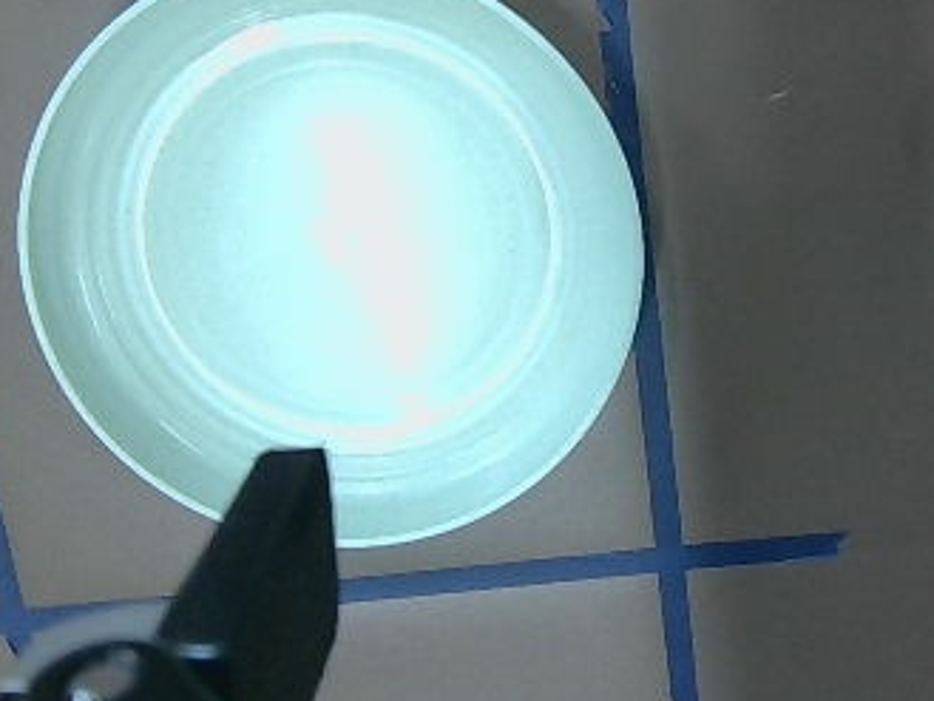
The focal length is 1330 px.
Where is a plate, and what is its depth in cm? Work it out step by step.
Position in the image: (330, 217)
Endpoints: (23, 177), (634, 307)
Apparent size = √((634 - 23)² + (307 - 177)²) = 625 px
Physical size ≈ 19.7 cm
Distance from the camera = focal length × physical size / apparent size = 1330 × 19.7 / 625 = 41.9 cm
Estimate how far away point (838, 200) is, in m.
0.441
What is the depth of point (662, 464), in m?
0.464
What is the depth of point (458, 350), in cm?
44.6
